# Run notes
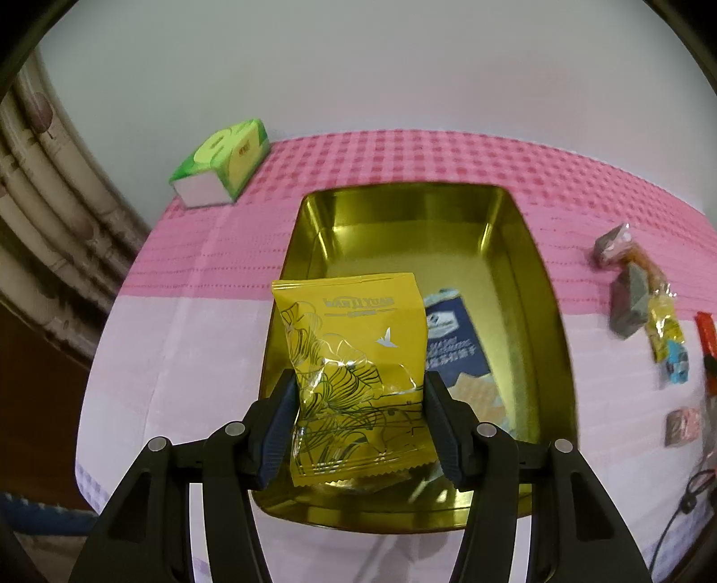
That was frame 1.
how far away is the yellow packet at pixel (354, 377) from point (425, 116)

38.3 cm

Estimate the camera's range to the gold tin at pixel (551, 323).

14.2 cm

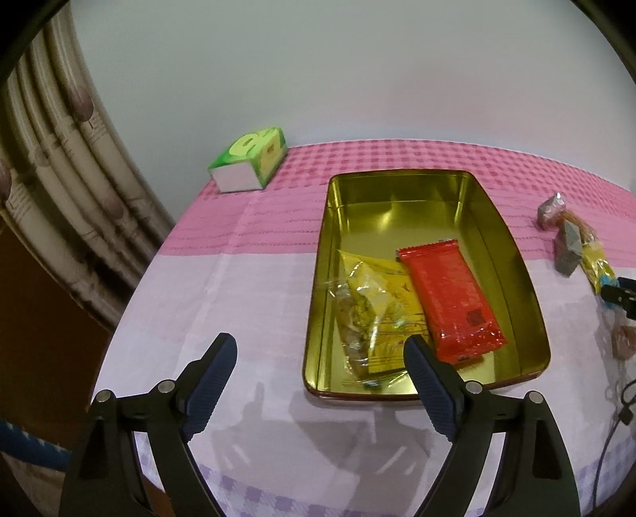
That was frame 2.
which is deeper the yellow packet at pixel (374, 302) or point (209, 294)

point (209, 294)

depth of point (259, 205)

35.1 cm

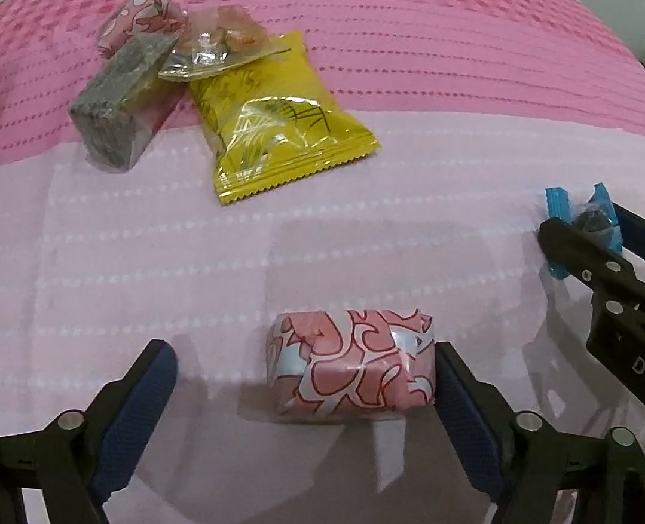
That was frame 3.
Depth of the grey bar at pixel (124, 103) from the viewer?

12.0 cm

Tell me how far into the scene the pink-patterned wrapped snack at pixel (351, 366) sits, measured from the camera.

10.0 cm

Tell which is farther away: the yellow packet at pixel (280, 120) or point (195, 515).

the yellow packet at pixel (280, 120)

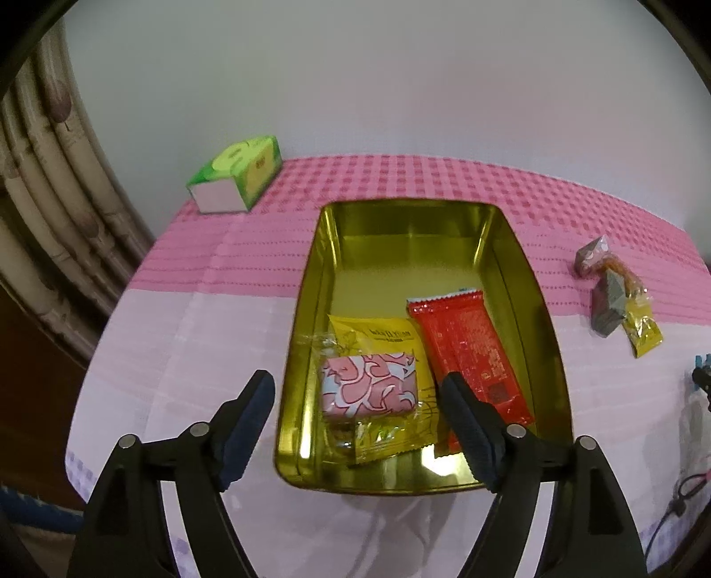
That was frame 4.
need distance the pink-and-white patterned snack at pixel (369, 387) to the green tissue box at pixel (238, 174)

31.0 cm

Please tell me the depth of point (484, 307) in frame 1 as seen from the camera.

19.5 cm

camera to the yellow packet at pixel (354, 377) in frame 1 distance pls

10.5 cm

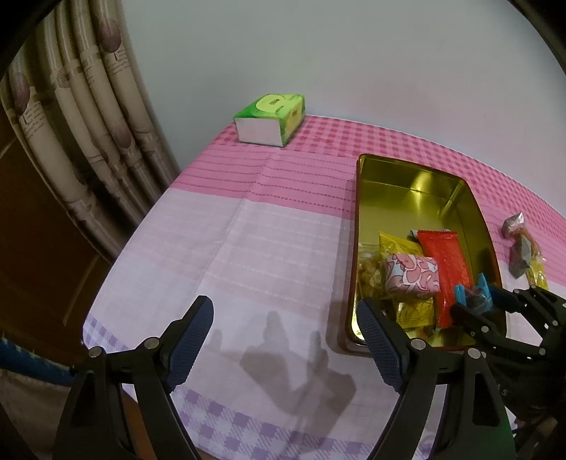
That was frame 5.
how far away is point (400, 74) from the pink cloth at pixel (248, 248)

43.7 cm

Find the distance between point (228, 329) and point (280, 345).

5.3 cm

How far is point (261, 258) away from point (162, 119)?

67.1 cm

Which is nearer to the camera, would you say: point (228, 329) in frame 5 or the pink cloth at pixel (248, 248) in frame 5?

point (228, 329) in frame 5

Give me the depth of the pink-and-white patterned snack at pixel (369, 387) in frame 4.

13.0 cm

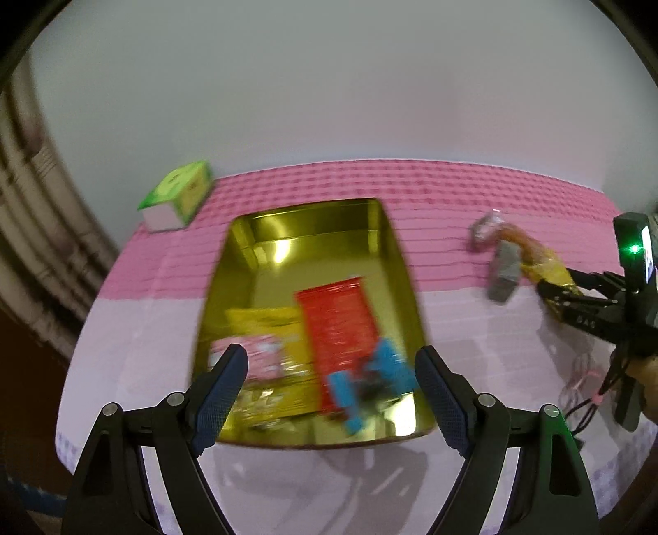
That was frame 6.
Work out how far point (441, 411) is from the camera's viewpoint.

7.6 cm

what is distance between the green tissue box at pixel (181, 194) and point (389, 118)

37.0 cm

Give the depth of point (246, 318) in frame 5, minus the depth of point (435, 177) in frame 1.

-8.1 cm

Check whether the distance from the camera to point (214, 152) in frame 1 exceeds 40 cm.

no

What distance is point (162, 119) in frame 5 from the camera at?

57.7 cm

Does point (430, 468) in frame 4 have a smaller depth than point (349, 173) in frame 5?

yes

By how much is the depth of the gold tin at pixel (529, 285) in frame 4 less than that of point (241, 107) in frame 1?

14.7 cm

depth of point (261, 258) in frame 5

23.7 cm

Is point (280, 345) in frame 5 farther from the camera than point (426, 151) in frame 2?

no

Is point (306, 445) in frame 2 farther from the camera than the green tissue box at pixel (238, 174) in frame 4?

no

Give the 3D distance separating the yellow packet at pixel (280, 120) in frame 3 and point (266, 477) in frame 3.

13.7 cm

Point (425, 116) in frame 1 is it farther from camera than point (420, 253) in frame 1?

yes

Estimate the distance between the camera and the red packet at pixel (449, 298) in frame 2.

16.7 cm

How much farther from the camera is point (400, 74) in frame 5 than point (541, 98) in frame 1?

4.8 cm

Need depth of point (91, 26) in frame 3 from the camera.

18.9 cm

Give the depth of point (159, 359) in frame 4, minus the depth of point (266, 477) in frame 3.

11.2 cm

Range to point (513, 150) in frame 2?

33.7 cm

